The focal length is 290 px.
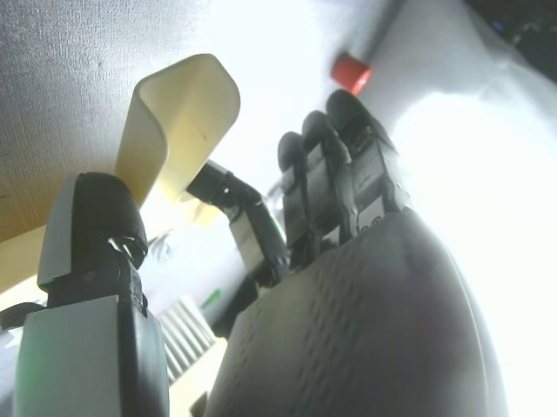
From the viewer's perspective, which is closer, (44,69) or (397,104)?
(44,69)

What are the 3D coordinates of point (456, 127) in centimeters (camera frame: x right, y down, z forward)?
(18.2, -10.9, 32.8)

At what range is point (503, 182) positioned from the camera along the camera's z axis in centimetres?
32.8

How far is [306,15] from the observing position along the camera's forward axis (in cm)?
20.5

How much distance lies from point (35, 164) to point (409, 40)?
14.09 inches

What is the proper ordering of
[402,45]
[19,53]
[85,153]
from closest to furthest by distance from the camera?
1. [19,53]
2. [85,153]
3. [402,45]

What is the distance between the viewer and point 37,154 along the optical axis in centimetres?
12.2

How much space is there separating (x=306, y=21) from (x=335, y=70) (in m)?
0.09

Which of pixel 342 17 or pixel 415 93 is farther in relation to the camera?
pixel 415 93

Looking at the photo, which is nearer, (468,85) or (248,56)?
(248,56)

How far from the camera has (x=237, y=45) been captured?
0.17 metres

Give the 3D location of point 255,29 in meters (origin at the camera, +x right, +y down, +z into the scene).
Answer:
(-0.026, -0.118, 0.176)

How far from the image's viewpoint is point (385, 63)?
346mm

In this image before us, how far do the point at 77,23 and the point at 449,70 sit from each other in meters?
0.33

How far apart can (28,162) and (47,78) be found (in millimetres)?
39

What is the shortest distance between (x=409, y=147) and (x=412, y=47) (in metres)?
0.12

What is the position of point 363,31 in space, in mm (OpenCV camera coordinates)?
(66, -194, 290)

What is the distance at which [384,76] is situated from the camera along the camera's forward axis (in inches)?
13.90

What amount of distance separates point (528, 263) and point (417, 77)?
275 mm

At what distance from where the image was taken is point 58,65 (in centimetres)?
10.6

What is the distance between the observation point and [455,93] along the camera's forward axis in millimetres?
311

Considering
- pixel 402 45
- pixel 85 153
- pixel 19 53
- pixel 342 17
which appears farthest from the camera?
pixel 402 45

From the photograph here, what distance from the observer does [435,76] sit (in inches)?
12.44
